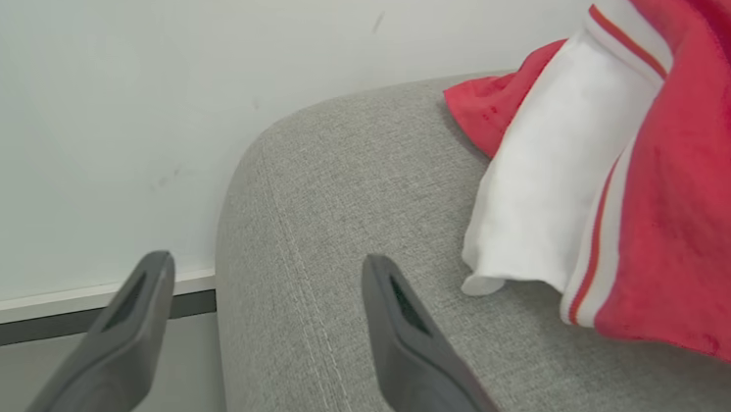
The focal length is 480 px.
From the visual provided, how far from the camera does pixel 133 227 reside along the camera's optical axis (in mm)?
497

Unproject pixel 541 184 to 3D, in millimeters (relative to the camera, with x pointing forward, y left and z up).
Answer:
(187, -61, 7)

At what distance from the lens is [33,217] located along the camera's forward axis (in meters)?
0.447

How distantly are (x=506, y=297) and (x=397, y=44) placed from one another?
367 mm

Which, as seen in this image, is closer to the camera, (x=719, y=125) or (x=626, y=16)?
(x=719, y=125)

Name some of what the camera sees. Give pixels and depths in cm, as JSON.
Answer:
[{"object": "seat", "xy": [355, 169], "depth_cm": 25.9}]

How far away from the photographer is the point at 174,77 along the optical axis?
42.8 cm

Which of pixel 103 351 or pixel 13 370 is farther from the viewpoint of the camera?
pixel 13 370

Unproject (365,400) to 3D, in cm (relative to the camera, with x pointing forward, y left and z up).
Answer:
(16.2, 0.1, -6.6)

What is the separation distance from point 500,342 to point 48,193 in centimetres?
46.6

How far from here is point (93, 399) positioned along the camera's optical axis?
6.2 centimetres

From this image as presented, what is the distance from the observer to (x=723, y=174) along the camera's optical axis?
0.146m

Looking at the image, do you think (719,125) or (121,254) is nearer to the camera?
(719,125)

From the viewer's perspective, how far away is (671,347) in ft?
0.516

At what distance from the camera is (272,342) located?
205 millimetres

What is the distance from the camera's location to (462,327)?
173mm

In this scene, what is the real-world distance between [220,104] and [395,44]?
18.1cm

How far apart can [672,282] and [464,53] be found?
422 millimetres
